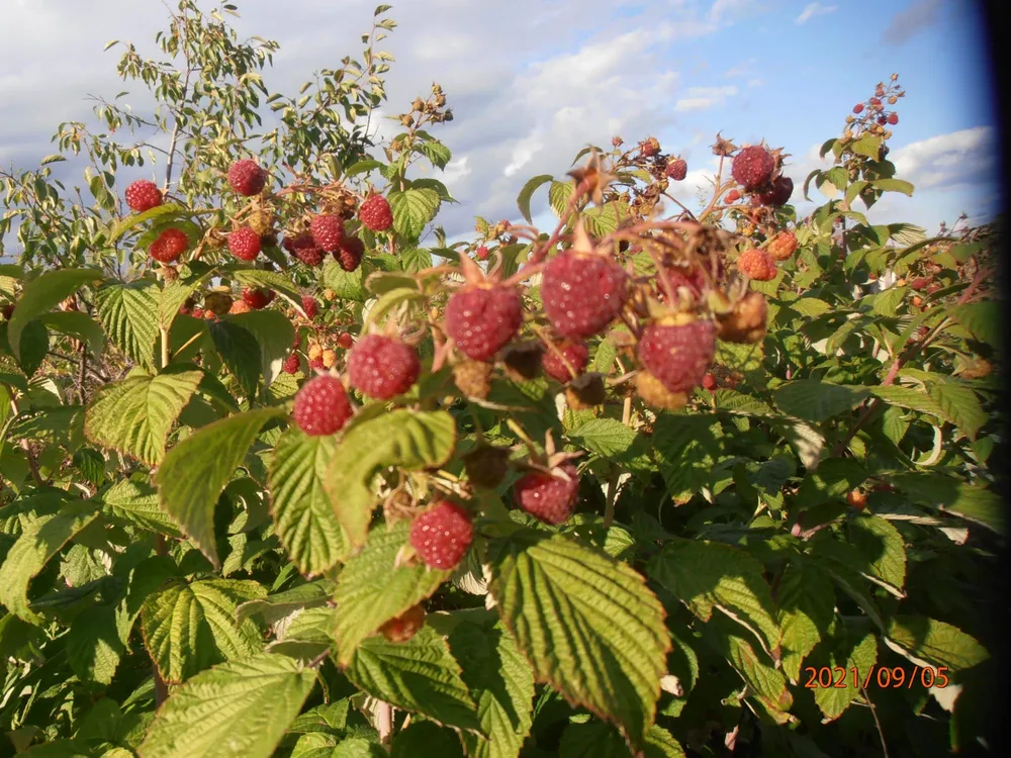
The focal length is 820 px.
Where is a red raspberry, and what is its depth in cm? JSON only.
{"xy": [582, 293], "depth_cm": 18.7}
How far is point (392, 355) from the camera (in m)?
0.19
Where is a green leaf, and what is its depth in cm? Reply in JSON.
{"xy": [583, 626], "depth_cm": 20.3}
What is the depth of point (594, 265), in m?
0.19
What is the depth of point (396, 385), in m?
0.19
